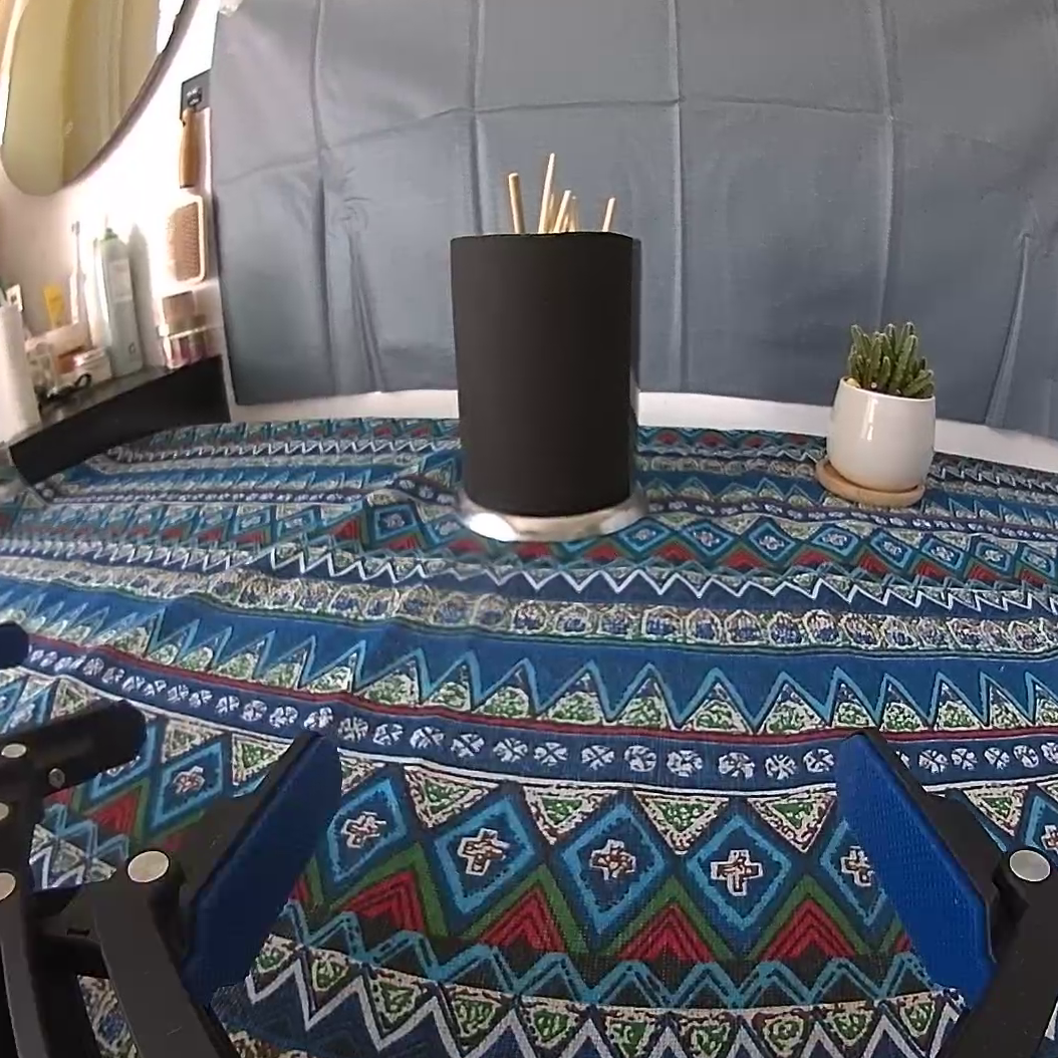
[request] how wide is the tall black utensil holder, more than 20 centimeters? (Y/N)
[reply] N
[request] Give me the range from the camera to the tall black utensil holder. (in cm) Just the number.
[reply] 28.7
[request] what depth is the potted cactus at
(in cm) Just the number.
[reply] 36.8
